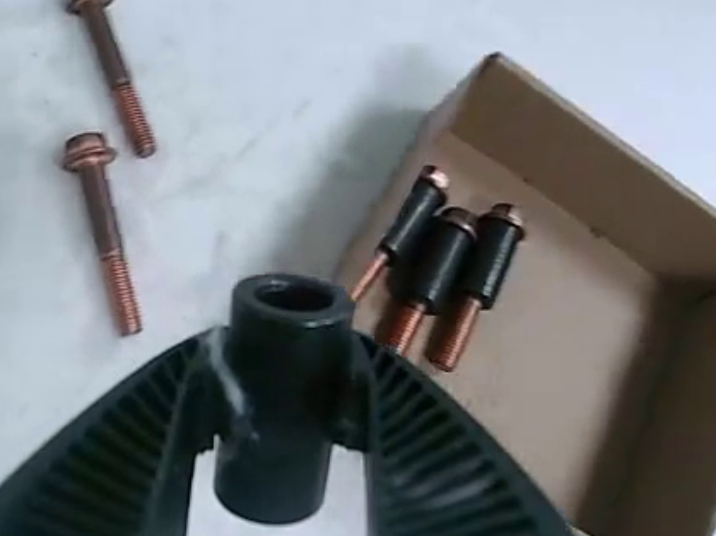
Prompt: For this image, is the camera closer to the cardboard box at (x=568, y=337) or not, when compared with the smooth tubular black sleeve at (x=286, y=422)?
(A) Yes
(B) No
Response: (B)

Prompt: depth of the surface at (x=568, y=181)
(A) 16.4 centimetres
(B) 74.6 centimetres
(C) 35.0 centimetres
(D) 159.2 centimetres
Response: (C)

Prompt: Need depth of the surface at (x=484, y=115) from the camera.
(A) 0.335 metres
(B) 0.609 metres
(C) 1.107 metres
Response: (A)

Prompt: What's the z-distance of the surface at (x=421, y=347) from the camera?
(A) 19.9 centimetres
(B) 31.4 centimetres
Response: (B)

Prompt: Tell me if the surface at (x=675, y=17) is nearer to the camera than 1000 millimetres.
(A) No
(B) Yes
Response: (B)

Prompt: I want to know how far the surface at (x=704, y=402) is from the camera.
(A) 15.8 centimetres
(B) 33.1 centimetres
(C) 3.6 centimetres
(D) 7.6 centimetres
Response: (B)

